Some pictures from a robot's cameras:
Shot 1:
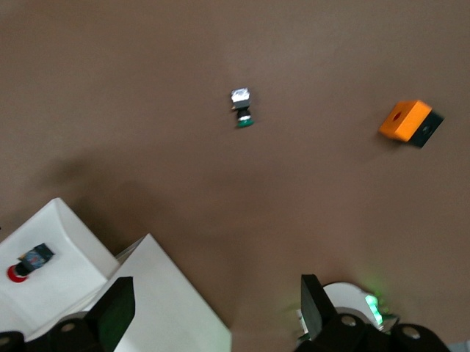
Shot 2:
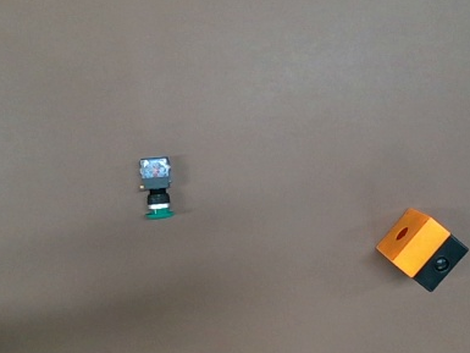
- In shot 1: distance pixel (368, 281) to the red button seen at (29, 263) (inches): 30
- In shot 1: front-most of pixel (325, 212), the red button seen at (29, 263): red button seen at (29, 263)
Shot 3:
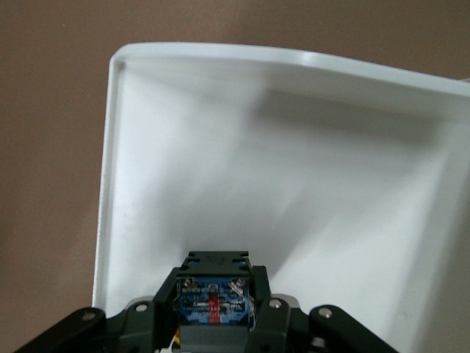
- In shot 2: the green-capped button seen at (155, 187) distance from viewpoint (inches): 24
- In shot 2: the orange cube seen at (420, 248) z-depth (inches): 22
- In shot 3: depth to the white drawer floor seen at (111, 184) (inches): 6
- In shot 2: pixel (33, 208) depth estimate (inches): 25
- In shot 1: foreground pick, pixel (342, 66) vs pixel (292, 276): pixel (342, 66)
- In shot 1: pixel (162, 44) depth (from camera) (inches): 24
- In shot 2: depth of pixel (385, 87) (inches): 24
